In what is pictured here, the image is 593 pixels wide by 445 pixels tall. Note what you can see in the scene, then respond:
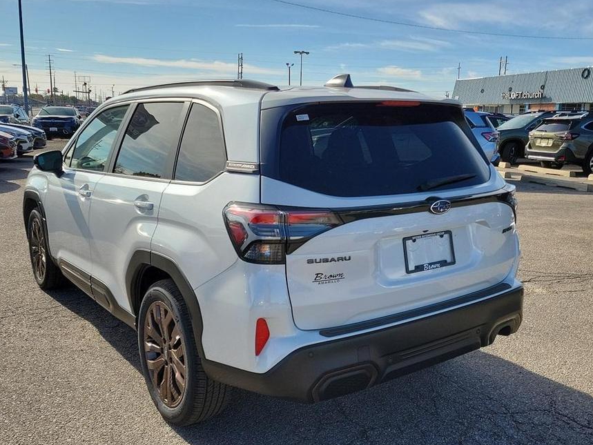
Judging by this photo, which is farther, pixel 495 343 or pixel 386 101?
pixel 495 343

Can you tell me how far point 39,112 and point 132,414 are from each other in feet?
88.8

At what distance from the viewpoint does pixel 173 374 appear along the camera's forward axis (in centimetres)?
299

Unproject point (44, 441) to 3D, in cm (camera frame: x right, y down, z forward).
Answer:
(-131, 114, 286)

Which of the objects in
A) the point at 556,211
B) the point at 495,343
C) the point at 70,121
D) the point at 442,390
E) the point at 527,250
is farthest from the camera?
the point at 70,121

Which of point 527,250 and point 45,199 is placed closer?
point 45,199

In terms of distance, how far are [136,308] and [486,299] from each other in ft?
6.67

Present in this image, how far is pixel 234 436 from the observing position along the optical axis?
294 cm

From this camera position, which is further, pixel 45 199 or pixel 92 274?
pixel 45 199

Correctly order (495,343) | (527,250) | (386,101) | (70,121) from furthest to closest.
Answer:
(70,121) → (527,250) → (495,343) → (386,101)

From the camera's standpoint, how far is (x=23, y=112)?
90.1 ft

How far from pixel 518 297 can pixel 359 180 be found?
1259mm

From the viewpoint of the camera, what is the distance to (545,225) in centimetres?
838

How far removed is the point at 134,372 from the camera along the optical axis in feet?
12.0

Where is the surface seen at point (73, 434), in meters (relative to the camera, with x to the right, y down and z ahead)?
(-1.18, 1.12, 2.93)

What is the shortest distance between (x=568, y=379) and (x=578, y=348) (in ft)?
1.88

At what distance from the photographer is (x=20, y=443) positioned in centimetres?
285

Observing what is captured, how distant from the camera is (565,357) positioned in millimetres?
3865

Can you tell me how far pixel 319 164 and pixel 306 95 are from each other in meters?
0.37

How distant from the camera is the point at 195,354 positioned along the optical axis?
2.72 metres

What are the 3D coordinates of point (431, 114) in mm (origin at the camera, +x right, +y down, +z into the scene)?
(758, -603, 3074)

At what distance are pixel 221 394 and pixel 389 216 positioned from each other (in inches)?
49.0

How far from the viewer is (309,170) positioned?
251cm
